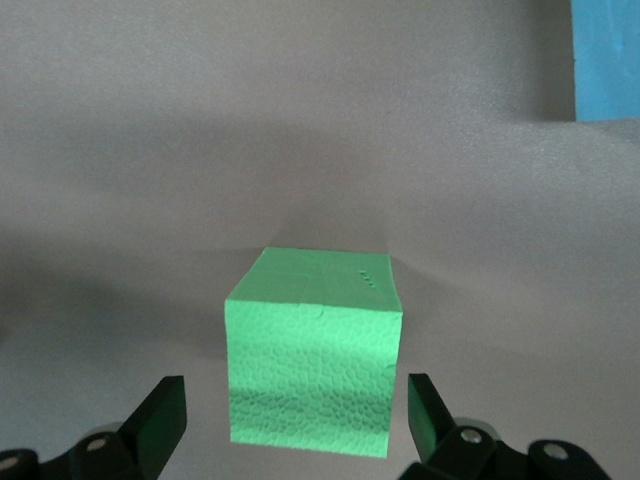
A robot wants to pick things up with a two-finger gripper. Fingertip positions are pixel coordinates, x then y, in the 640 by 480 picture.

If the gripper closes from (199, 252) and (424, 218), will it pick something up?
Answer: No

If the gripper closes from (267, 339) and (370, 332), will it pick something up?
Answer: No

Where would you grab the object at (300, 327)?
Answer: [[223, 330], [415, 345]]

